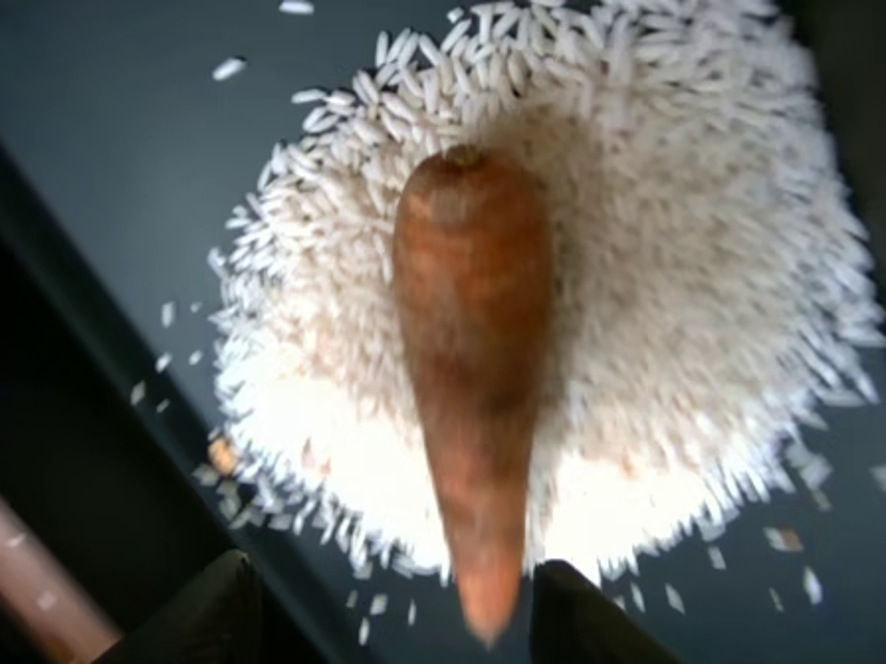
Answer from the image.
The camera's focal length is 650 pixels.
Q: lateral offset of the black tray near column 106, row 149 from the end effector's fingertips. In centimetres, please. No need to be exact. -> Left by 6 centimeters.
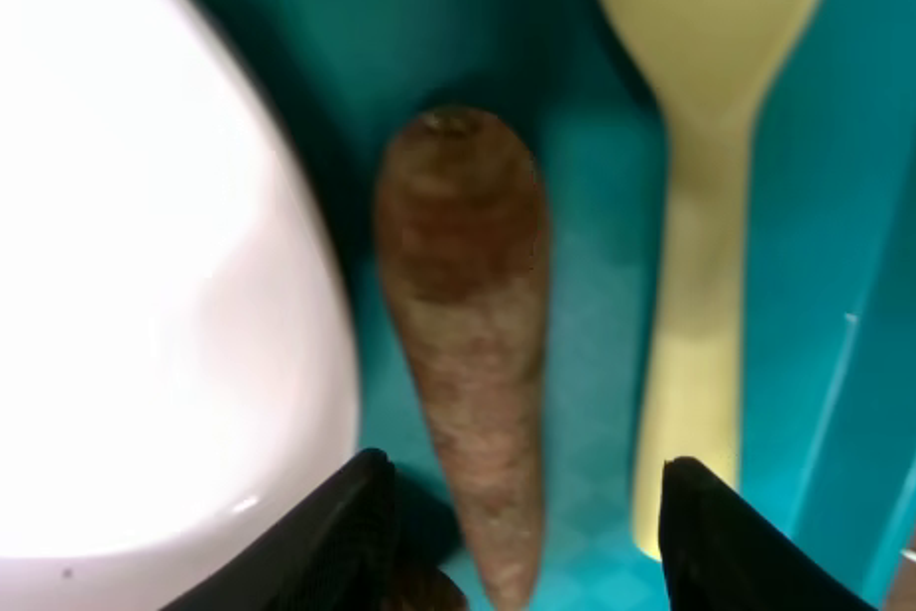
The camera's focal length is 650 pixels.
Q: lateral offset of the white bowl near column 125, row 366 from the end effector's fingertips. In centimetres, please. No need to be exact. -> Left by 7 centimeters.
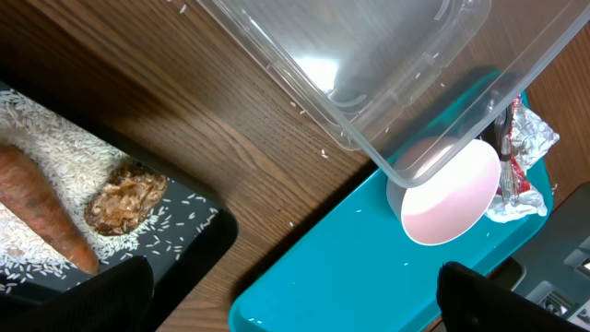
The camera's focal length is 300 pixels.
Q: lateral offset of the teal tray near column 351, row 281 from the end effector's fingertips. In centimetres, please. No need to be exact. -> Right by 7 centimeters.
